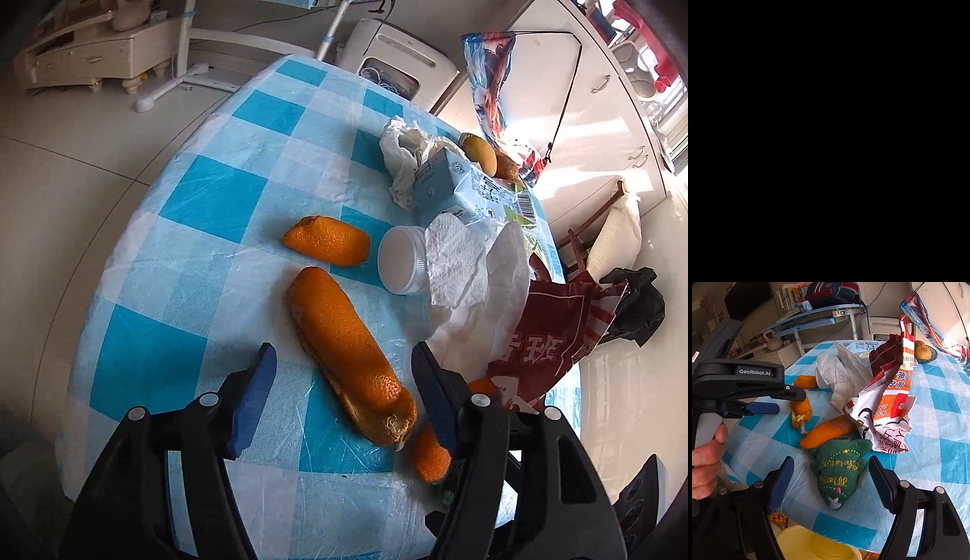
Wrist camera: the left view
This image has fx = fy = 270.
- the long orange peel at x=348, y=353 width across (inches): 1.3
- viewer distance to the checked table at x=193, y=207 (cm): 13.7
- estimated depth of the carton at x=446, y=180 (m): 0.165
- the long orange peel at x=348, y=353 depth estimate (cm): 12.3
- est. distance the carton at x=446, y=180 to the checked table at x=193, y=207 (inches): 6.5
